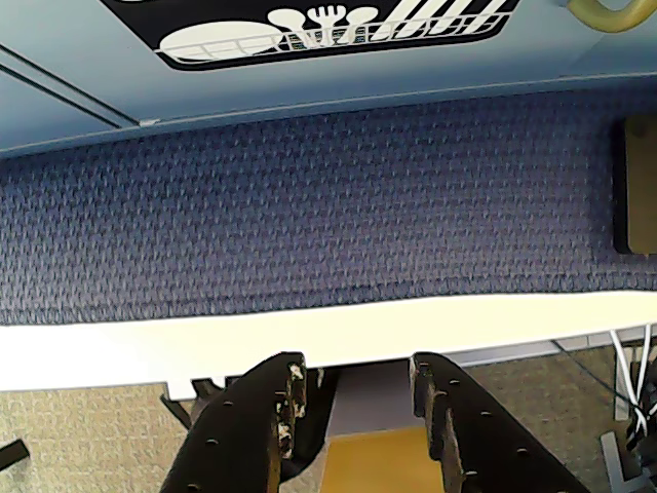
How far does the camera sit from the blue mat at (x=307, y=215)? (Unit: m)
0.400 m
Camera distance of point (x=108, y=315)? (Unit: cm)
40.6 cm
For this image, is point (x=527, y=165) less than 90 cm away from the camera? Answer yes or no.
yes
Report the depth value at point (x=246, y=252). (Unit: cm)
40.2 cm
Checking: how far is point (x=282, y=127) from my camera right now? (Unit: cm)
39.5 cm
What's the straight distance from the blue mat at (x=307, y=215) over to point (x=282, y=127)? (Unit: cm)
5.3 cm
